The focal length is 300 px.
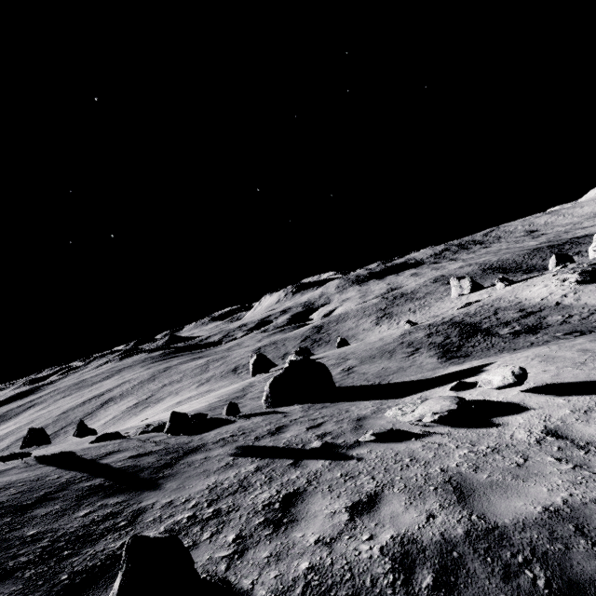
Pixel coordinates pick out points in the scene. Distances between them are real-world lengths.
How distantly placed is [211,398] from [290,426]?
16.3m

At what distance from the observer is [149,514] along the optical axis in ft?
13.9

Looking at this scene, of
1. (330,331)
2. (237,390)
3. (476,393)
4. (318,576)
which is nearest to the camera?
(318,576)

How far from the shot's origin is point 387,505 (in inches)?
138

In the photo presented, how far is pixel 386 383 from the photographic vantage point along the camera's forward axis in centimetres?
1296

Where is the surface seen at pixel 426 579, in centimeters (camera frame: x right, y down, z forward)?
(104, 230, 243)

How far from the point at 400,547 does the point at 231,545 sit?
1769 millimetres

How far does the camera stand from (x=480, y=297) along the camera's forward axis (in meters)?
50.6

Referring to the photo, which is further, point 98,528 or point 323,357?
point 323,357

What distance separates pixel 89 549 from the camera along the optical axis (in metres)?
3.56

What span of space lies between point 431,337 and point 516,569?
73.1 feet

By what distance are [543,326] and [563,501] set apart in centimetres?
2039

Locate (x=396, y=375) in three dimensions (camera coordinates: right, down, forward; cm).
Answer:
(464, 367, 1407)

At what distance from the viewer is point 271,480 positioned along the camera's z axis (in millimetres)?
4770

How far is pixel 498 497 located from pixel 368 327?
227 ft

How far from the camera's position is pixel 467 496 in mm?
3396

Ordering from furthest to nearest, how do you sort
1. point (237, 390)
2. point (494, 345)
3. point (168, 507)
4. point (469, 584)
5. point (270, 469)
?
1. point (237, 390)
2. point (494, 345)
3. point (270, 469)
4. point (168, 507)
5. point (469, 584)

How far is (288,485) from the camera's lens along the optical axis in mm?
4461

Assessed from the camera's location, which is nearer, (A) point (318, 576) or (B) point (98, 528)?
(A) point (318, 576)

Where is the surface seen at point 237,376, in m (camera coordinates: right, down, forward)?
(-11.75, 15.39, 58.28)

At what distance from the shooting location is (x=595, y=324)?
16703 millimetres

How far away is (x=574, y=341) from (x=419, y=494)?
11799 millimetres

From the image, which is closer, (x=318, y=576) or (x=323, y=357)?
(x=318, y=576)
